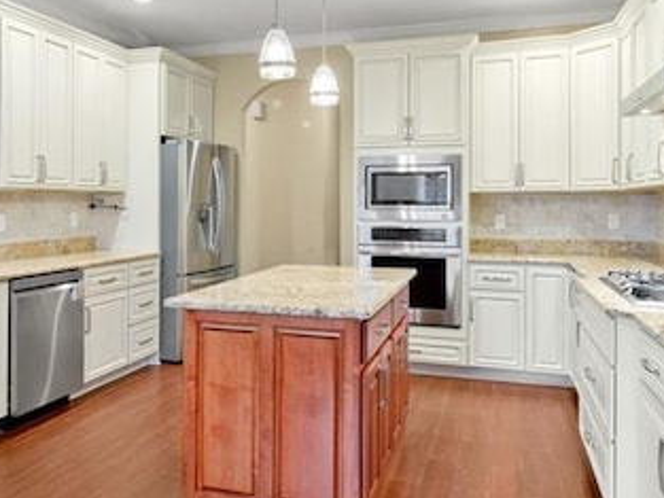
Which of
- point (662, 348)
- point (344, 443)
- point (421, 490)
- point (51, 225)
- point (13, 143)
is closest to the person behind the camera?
point (662, 348)

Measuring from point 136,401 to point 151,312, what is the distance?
951 millimetres

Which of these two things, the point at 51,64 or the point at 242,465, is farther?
the point at 51,64

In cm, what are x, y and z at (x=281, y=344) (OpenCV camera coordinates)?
(-21, 37, 250)

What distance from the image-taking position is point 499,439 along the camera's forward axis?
12.3 ft

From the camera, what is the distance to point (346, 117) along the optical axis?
5572 millimetres

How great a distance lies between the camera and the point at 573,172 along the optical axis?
190 inches

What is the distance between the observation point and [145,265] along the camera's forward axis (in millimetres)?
4870

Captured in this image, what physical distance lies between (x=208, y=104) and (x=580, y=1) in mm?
3207

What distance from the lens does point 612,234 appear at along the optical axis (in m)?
5.10

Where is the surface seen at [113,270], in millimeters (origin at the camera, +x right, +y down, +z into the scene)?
(-1577, 148, 4475)

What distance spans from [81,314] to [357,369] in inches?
93.2

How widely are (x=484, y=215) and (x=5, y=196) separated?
145 inches

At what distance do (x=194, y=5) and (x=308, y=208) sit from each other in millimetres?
2757

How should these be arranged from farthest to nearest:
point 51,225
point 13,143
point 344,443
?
point 51,225, point 13,143, point 344,443

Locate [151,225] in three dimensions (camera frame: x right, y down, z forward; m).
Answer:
(-1.49, -0.20, 5.10)

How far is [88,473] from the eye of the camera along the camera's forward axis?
3.10 meters

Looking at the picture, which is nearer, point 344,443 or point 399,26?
point 344,443

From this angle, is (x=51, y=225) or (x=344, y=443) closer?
(x=344, y=443)

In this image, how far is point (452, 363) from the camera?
4933 mm

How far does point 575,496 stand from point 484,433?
81cm

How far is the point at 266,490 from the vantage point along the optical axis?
257 cm

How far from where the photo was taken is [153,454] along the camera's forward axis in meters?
3.37
